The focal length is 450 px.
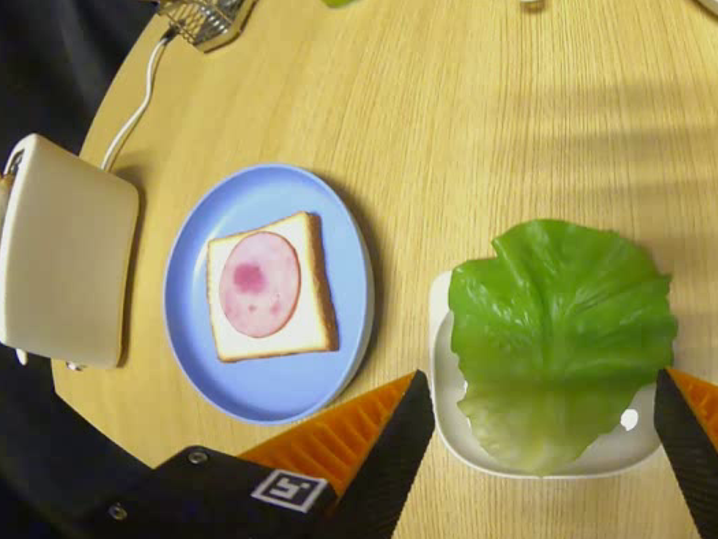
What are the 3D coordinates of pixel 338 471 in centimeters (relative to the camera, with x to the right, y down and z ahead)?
(-1.1, 5.9, 10.6)

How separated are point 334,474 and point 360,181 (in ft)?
0.870

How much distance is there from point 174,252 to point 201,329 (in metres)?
0.076

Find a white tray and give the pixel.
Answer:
(447, 402)

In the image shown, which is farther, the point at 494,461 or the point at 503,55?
the point at 503,55

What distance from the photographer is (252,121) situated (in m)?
0.418

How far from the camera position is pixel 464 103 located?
0.303 meters

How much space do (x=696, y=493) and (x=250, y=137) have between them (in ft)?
1.431

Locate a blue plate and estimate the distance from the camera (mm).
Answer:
(259, 389), 332 mm

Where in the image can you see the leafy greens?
[560, 334]

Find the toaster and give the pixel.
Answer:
(64, 252)

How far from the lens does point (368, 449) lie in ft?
0.384

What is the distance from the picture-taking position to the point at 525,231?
0.742 ft

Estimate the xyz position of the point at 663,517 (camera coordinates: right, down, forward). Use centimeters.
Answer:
(15.3, 18.5, 18.7)

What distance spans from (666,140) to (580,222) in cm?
8.7

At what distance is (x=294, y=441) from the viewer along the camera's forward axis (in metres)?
0.124

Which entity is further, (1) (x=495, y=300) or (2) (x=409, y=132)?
(2) (x=409, y=132)

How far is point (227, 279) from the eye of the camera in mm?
345

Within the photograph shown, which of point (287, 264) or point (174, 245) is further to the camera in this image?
point (174, 245)

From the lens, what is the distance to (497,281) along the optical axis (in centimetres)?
22.6

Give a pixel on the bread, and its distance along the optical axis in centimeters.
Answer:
[270,289], 32.2 centimeters

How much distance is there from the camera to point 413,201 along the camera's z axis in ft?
1.009
